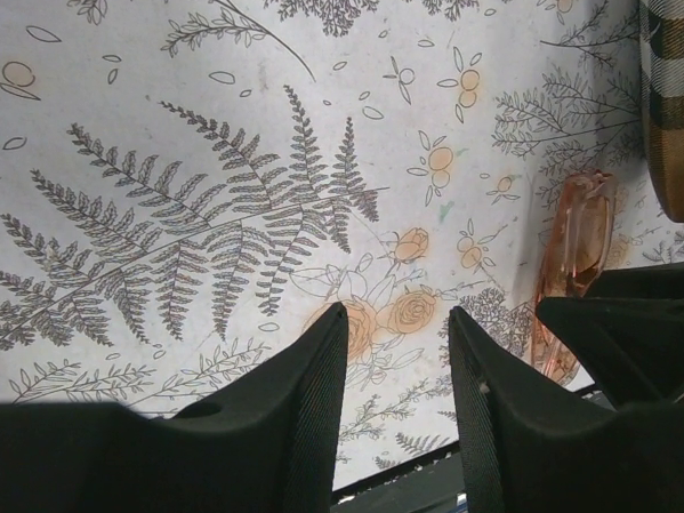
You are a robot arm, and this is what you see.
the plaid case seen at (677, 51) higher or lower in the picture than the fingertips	higher
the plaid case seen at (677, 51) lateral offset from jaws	11.5 centimetres right
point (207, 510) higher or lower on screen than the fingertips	lower
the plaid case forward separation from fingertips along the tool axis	11.3 centimetres
